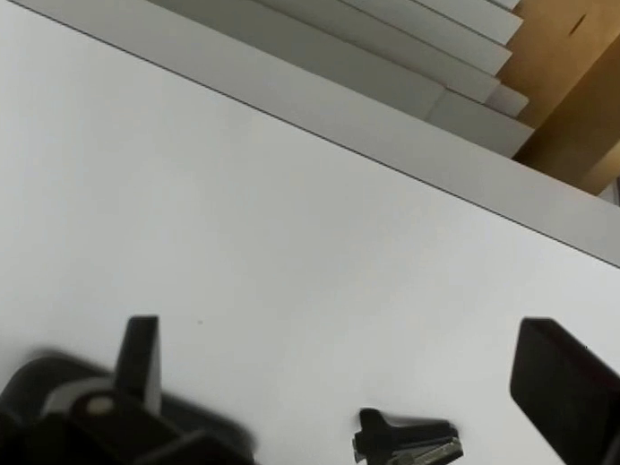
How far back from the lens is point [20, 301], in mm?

approximately 396 millimeters

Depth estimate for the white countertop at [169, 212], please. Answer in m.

approximately 0.311 meters

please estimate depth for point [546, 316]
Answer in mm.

approximately 307 millimeters

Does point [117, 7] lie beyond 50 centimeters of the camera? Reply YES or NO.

NO

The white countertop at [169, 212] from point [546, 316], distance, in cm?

approximately 17.6 centimeters

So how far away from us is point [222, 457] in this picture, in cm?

approximately 9.2 centimeters

